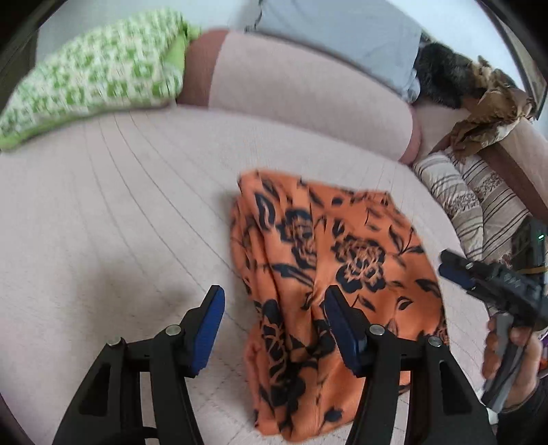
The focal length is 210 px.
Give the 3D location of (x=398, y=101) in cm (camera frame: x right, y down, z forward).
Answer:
(46.1, -49.1, 56.3)

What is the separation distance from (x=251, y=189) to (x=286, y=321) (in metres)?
0.12

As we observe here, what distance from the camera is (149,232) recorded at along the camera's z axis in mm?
196

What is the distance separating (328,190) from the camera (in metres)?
0.24

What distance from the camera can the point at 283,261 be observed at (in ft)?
0.53

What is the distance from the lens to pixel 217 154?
0.31 metres

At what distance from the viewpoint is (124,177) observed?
229 mm

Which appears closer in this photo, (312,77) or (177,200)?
(177,200)

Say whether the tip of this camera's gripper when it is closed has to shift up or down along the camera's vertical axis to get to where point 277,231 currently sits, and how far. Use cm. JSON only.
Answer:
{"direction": "up", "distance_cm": 3.7}

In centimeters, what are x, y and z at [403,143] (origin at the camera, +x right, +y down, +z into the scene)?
(48.5, -33.8, 62.0)

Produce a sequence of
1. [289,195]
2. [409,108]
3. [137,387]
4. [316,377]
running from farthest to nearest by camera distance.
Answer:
[409,108], [289,195], [316,377], [137,387]

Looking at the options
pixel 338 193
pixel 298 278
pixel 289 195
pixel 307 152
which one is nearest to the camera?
pixel 298 278

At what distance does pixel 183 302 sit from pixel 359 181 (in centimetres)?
38.7

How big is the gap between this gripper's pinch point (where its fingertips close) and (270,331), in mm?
36

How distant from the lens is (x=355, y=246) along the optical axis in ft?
0.65

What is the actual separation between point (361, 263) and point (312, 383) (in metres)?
0.12

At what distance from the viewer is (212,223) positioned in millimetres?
228

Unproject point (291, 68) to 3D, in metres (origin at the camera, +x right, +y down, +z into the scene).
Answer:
(0.050, -0.458, 0.450)

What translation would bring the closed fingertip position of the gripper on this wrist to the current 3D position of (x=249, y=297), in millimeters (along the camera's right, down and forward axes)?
(-21, 23, 57)

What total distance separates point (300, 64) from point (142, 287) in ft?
2.09

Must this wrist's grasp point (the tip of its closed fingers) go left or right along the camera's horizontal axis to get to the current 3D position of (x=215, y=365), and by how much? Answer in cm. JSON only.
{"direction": "left", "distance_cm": 4.7}

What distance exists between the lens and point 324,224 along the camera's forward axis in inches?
8.01

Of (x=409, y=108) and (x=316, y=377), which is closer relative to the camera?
(x=316, y=377)

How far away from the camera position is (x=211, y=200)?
251mm

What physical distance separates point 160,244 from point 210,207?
0.08m

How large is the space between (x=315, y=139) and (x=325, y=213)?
0.33 metres

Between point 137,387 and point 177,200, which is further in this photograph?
point 177,200
